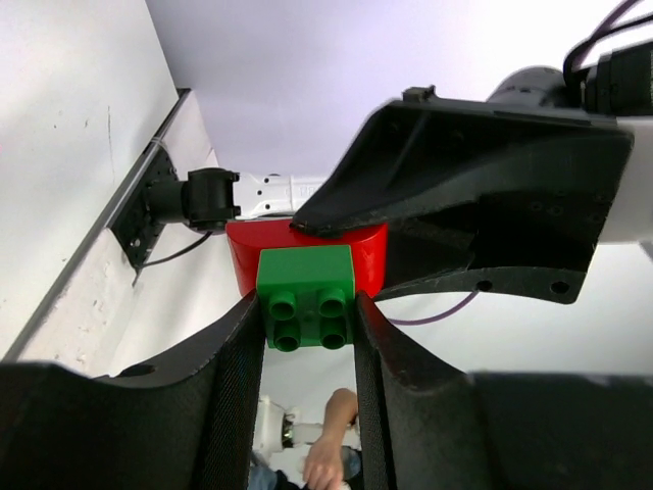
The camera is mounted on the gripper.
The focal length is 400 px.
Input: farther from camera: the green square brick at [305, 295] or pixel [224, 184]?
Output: pixel [224, 184]
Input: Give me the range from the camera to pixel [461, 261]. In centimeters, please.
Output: roughly 17.9 cm
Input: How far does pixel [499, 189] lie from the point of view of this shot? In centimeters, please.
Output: roughly 15.2 cm
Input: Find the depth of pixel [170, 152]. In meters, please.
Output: roughly 0.669 m
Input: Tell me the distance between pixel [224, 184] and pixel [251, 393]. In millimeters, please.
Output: roughly 460 mm
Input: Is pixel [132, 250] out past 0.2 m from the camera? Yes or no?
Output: yes
